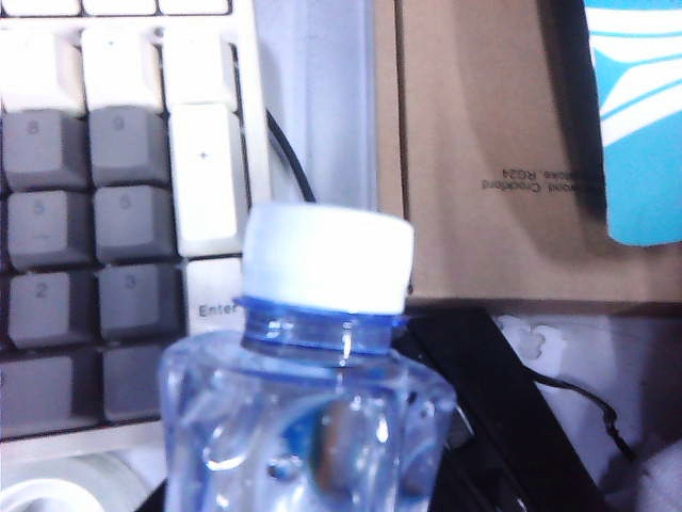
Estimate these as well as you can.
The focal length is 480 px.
is there a cardboard box here
Write 1 for yes and 0 for no.
=> 1
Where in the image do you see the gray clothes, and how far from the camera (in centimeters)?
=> can't see any gray clothes
